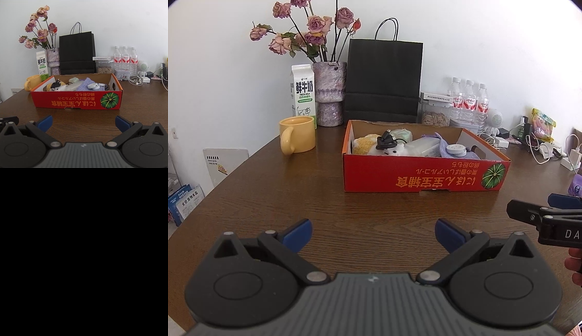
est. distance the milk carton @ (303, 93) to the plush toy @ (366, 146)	0.356 metres
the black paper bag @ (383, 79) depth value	0.595 metres
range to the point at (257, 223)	0.240 metres
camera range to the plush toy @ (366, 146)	0.378 metres
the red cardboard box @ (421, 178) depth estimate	0.316 metres
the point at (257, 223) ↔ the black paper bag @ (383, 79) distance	0.563 metres
